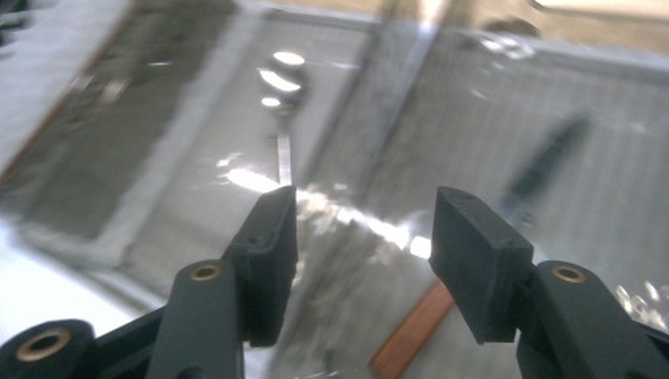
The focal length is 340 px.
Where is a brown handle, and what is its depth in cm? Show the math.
Location: (412, 332)
Edges: (401, 323), (424, 341)
Apparent span = sqrt((424 - 401)^2 + (341 - 323)^2) = 29 px
Actual span: about 1.6 cm
Depth = focal length * actual span / apparent span = 340 * 1.6 / 29 = 18.8 cm
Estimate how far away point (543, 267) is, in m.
0.067
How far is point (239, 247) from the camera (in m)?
0.070
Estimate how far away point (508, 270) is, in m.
0.068
